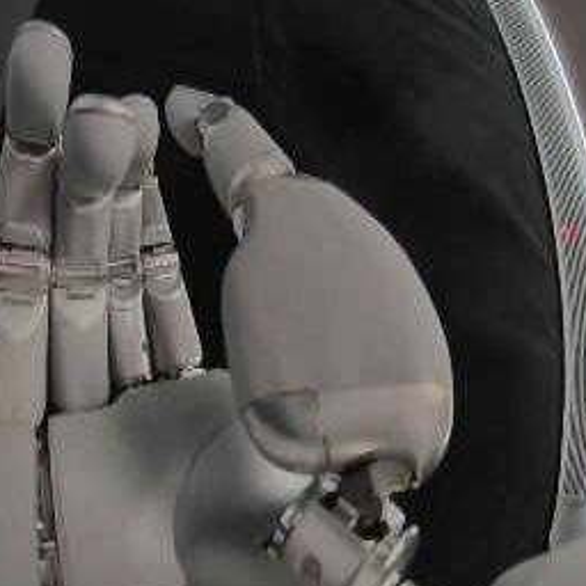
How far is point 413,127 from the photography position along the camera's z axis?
79.9cm

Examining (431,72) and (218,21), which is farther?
(431,72)

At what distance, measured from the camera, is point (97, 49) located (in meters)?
0.481

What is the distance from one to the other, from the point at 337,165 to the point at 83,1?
2.274ft

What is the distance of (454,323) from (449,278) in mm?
93

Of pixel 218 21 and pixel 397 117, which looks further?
pixel 397 117

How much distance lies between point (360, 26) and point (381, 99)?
0.206 meters

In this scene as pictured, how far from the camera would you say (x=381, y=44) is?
797 mm

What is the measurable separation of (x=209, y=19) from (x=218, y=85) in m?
0.160

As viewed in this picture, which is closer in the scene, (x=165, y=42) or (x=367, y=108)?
(x=165, y=42)

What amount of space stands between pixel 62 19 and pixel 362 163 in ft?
2.535

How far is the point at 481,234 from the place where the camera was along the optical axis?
0.862m

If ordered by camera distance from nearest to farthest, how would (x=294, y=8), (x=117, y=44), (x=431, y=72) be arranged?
1. (x=117, y=44)
2. (x=294, y=8)
3. (x=431, y=72)

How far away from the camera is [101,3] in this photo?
1.575ft

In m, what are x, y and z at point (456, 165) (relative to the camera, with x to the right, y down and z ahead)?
(0.500, -0.267, 0.851)

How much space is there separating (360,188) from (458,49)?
2.504ft

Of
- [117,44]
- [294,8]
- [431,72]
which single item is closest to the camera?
[117,44]

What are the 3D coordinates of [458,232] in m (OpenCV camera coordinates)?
(0.465, -0.109, 0.821)

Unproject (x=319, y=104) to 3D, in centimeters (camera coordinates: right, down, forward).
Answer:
(7.6, -35.2, 68.8)

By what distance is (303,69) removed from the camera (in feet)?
2.227

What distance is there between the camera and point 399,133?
77.7cm

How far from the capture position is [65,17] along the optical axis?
44.3 centimetres

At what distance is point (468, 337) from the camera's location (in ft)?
2.599
